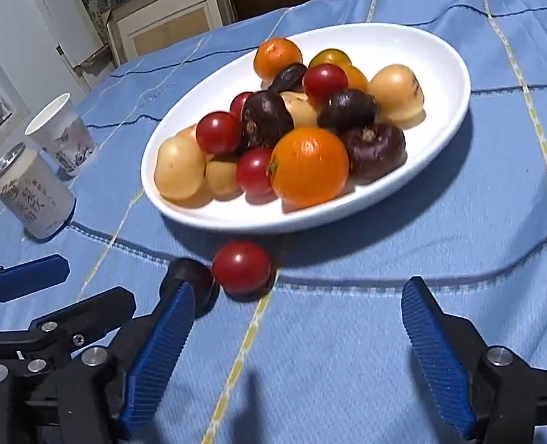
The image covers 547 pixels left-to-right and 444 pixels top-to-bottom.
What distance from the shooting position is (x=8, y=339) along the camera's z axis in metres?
0.105

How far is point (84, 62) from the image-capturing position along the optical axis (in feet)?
4.470

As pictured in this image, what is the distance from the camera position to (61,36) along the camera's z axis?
123.3 centimetres

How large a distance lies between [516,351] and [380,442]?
0.215ft

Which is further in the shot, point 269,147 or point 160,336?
point 269,147

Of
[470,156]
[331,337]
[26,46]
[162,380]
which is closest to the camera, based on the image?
[162,380]

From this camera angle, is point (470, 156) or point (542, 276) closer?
point (542, 276)

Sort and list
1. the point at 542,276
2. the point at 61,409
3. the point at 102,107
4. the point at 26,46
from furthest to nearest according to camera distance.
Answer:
the point at 26,46, the point at 102,107, the point at 542,276, the point at 61,409

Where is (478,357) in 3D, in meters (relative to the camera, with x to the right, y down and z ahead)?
(0.049, 0.034, 0.075)

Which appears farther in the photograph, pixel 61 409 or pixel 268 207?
pixel 268 207

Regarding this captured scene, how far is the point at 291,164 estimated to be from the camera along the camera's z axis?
0.621 ft

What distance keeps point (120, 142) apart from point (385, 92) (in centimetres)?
32.3

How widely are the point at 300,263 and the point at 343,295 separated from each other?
0.034m

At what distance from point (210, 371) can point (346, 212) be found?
109 millimetres

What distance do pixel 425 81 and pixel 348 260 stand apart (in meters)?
0.159

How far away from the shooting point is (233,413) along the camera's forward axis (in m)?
0.160

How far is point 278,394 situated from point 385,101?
0.183 metres

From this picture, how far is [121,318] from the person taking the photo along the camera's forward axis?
0.519 feet

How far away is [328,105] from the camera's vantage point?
8.45 inches

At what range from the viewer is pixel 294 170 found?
0.189 metres

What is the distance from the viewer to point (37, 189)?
30.4cm

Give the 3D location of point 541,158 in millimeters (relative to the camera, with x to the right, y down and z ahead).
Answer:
(163, -36, 178)

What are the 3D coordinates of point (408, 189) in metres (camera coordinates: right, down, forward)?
(0.080, -0.018, 0.208)
